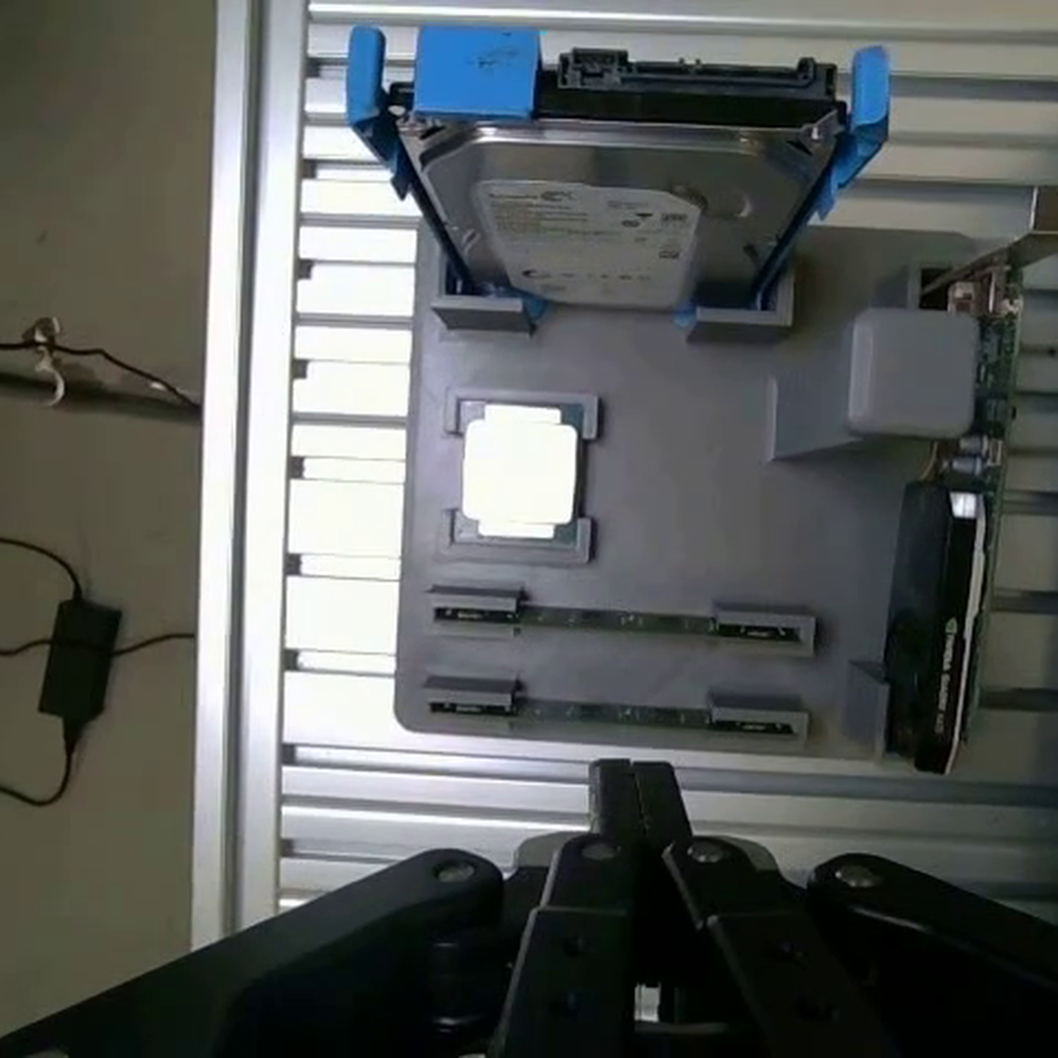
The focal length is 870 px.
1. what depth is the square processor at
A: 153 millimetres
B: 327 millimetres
B
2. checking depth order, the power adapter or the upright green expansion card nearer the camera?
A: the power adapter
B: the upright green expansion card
B
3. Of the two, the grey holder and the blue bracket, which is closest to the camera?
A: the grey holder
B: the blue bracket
B
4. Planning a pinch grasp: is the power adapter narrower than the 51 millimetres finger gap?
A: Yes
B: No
B
